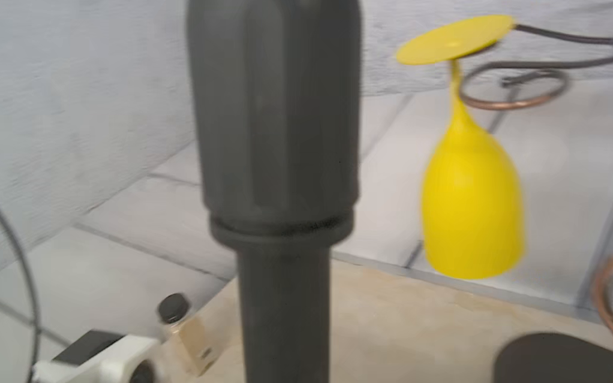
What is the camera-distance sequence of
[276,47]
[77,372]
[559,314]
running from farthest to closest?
[559,314] > [77,372] > [276,47]

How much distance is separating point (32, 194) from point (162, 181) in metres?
0.179

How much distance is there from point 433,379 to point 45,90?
0.561 meters

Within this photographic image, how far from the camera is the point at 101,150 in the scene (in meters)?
0.548

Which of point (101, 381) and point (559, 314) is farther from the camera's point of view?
point (559, 314)

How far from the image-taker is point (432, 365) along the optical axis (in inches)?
18.26

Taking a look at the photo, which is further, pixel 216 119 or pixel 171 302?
pixel 171 302

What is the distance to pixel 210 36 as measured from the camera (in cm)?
4.8

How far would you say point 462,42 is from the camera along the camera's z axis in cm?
27.3

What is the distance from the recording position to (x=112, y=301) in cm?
56.4

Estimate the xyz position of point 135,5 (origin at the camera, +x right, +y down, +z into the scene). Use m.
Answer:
(-0.239, -0.239, 0.576)

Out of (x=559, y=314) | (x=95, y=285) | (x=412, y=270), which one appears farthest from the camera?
(x=412, y=270)

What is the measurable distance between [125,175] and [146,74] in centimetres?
14.0

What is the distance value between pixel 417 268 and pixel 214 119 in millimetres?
612

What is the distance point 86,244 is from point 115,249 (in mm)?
41

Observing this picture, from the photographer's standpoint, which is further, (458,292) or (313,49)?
(458,292)

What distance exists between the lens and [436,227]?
329 millimetres

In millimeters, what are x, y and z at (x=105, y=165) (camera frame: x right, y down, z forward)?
(-279, -32, 554)

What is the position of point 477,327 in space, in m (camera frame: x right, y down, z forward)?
(0.211, 0.160, 0.496)

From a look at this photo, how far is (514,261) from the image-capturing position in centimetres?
32.7

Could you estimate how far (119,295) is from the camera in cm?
57.2

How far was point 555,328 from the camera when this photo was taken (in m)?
0.467

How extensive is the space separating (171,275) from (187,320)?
146 mm
